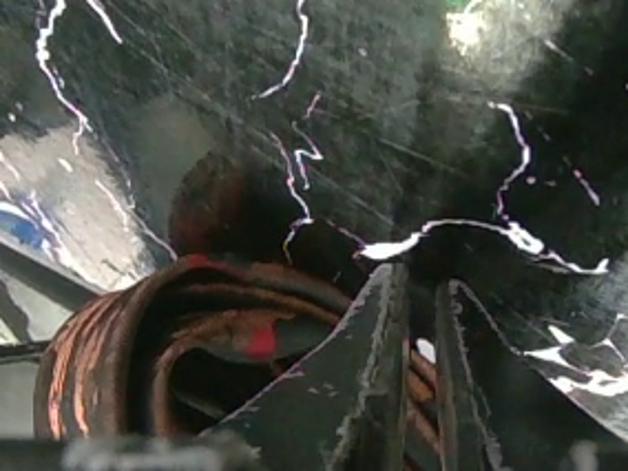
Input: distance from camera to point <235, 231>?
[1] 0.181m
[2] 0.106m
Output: 1
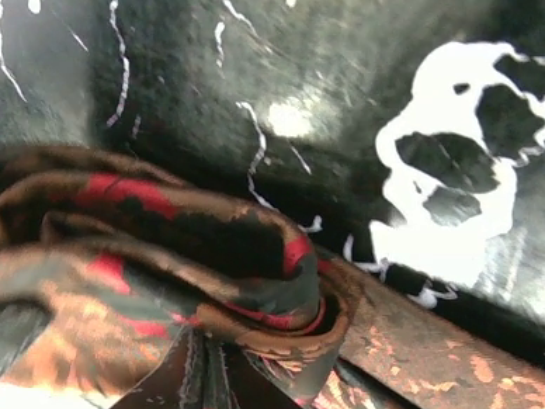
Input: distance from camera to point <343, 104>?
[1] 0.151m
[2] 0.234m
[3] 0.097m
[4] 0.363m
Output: 3
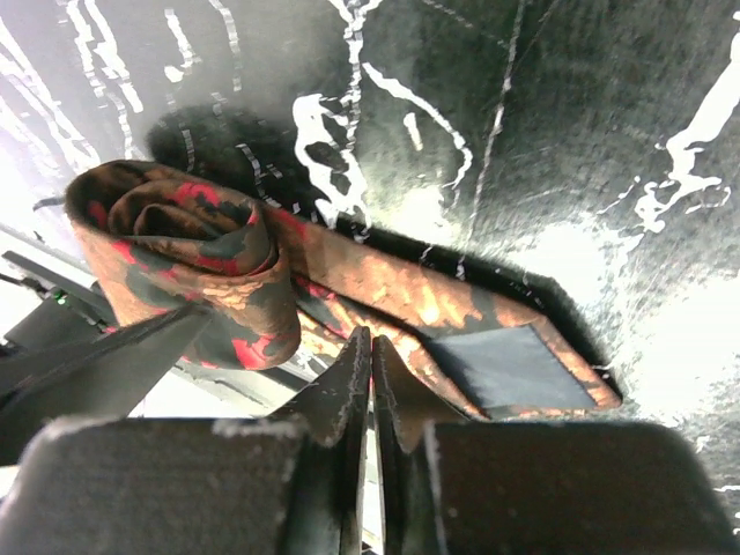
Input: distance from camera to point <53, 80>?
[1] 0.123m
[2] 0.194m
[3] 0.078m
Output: 2
